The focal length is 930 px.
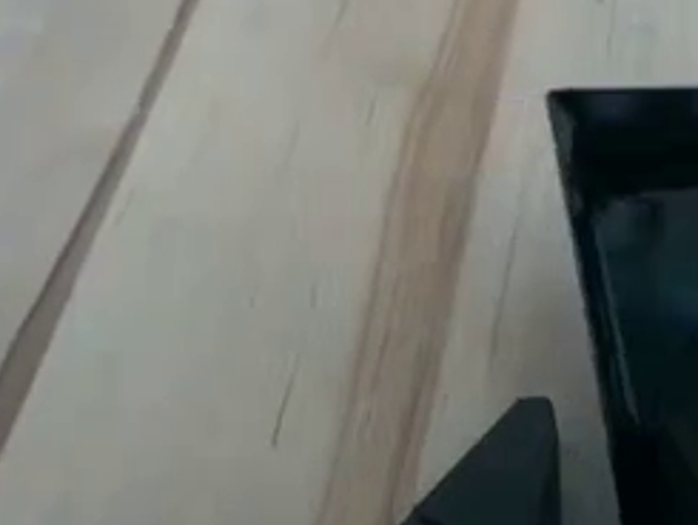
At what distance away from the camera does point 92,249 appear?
11.6 cm

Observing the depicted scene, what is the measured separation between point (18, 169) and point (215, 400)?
0.122 ft

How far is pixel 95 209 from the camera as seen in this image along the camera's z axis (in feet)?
0.389

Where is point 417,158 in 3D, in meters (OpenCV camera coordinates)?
(0.010, -0.014, 0.128)

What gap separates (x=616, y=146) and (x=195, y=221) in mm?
53

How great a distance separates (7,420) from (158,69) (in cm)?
4.9

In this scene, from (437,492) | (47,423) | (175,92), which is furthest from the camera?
(175,92)

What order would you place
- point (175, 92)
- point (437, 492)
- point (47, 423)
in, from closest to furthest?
point (437, 492)
point (47, 423)
point (175, 92)

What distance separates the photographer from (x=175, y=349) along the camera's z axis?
0.367 ft

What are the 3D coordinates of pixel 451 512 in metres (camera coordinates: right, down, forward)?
(0.009, 0.021, 0.076)

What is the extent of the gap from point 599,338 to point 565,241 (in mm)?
22

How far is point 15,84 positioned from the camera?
12.5 cm

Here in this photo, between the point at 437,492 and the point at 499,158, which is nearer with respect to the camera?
the point at 437,492

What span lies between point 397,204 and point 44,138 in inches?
1.72

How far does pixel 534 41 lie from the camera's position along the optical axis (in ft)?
0.459

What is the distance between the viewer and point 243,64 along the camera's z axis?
5.16 inches

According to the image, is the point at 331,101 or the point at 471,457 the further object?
the point at 331,101

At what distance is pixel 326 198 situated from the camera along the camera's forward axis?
0.123m

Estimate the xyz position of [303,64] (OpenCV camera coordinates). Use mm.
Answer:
(-6, -27, 132)

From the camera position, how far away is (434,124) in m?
0.130

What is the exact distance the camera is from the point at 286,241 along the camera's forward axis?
0.392 feet

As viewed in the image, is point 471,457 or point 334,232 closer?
point 471,457
